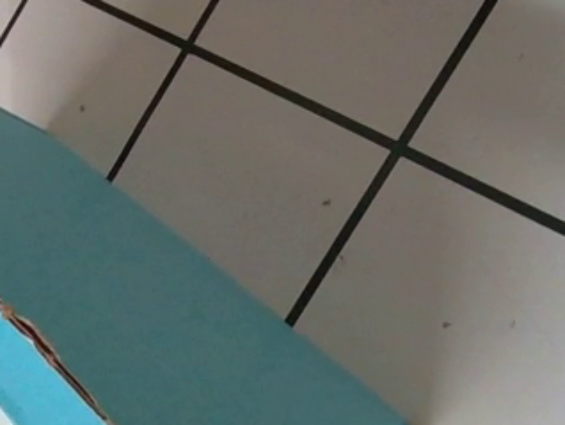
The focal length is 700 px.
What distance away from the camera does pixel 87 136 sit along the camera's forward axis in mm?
298

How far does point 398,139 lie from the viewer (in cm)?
25.1

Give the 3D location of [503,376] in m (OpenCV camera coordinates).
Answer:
(0.066, 0.050, 0.221)

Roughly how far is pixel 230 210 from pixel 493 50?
105mm

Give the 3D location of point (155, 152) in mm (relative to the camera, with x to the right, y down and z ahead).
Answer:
(-52, -25, 284)

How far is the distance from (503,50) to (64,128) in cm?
17.8

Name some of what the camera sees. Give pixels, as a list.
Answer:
- box (93, 301)

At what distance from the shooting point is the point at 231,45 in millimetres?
283

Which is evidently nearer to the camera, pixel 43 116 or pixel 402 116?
pixel 402 116

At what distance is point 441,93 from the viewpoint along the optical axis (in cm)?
24.9

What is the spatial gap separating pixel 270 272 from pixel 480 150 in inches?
3.18

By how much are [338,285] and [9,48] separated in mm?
200

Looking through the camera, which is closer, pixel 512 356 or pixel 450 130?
pixel 512 356

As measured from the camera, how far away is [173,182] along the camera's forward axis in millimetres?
278

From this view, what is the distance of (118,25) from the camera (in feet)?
1.006

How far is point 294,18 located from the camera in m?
0.276

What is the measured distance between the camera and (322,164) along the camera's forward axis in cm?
25.8

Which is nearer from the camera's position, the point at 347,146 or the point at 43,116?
the point at 347,146
